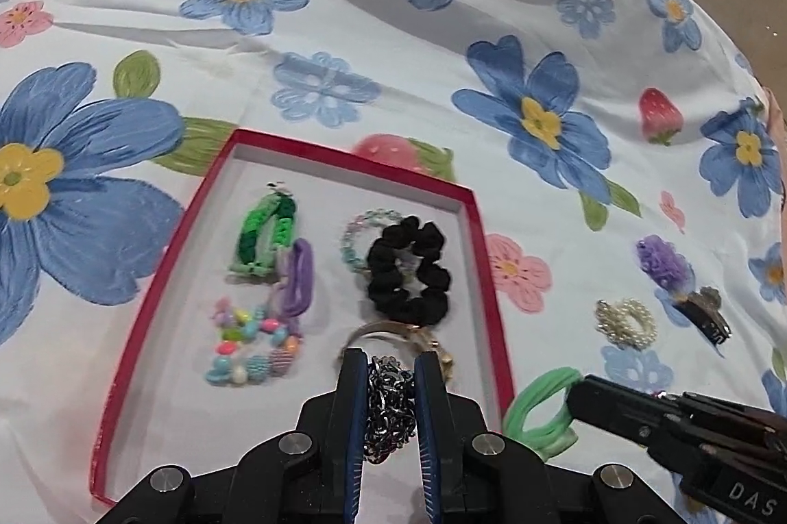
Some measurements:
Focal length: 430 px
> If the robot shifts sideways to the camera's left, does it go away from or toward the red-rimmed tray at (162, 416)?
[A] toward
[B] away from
[A] toward
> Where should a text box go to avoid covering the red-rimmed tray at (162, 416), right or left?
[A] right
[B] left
[A] right
